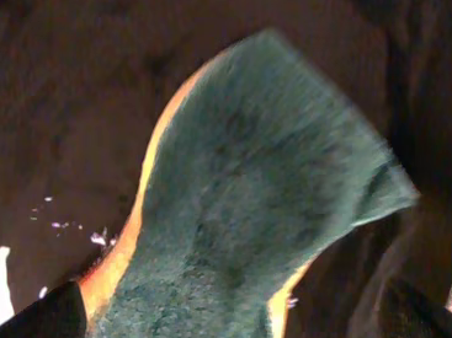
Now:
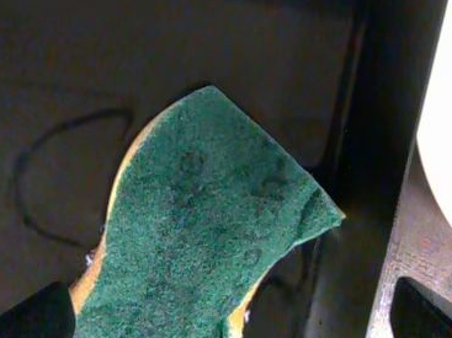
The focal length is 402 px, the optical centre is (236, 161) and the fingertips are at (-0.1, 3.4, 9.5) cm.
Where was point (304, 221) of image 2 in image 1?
[368, 200]
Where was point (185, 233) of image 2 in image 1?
[230, 207]
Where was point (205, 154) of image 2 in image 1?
[257, 113]
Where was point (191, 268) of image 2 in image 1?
[235, 247]
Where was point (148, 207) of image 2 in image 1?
[190, 174]
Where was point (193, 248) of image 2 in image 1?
[239, 225]
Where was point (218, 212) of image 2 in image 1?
[270, 183]
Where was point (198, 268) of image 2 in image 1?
[244, 248]
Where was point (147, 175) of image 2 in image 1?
[189, 137]
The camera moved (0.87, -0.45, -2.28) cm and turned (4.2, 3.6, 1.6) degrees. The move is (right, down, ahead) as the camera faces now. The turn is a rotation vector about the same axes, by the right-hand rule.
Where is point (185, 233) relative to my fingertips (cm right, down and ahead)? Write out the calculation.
Same point in image 1: (230, 207)
Lens distortion: small
Corrected for the turn = (230, 207) rotated by (-4.2, -3.6, -1.6) degrees = (206, 238)
Disparity in x = 206 - 185 = 21 px
Pixels from centre = 206 - 236 = -30 px
Depth = (focal length * move right - pixels from centre * move ahead) / disparity = (402 * 0.87 - (-30) * (-2.28)) / 21 = (349.74 - 68.4) / 21 = 281.34 / 21 = 13.4 cm
Right of the camera = (x - centre x) * depth / focal length = (185 - 236) * 13.4 / 402 = -1.7 cm
Down from the camera = (y - centre y) * depth / focal length = (233 - 161) * 13.4 / 402 = 2.4 cm
From the fingertips = (right, down, depth) - fingertips = (-1.7, 2.4, 13.4) - (-0.1, 3.4, 9.5) = (-1.6, -1.0, 3.9) cm
Between the fingers? no
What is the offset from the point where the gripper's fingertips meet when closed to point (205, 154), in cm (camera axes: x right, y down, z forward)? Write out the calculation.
Same point in image 1: (257, 113)
Lens distortion: small
Corrected for the turn = (257, 113) rotated by (-4.2, -3.6, -1.6) degrees = (231, 143)
Disparity in x = 231 - 205 = 26 px
Pixels from centre = 231 - 236 = -5 px
Depth = (focal length * move right - pixels from centre * move ahead) / disparity = (402 * 0.87 - (-5) * (-2.28)) / 26 = (349.74 - 11.4) / 26 = 338.34 / 26 = 13.0 cm
Right of the camera = (x - centre x) * depth / focal length = (205 - 236) * 13.0 / 402 = -1.0 cm
Down from the camera = (y - centre y) * depth / focal length = (154 - 161) * 13.0 / 402 = -0.2 cm
From the fingertips = (right, down, depth) - fingertips = (-1.0, -0.2, 13.0) - (-0.1, 3.4, 9.5) = (-0.9, -3.6, 3.5) cm
Between the fingers? no
